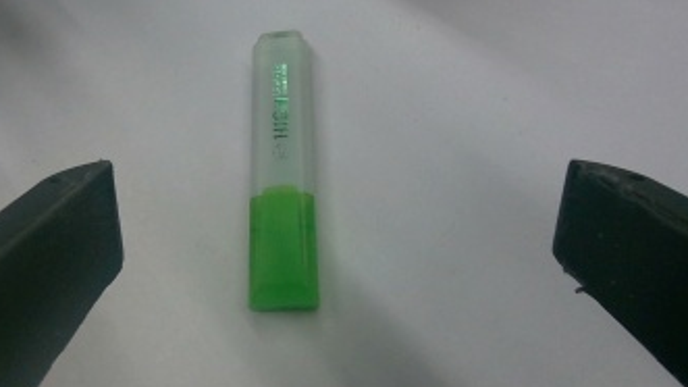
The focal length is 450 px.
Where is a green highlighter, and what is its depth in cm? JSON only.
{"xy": [283, 269], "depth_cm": 15.1}
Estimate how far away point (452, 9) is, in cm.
21.7
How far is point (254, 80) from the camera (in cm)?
19.8
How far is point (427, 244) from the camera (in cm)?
16.2
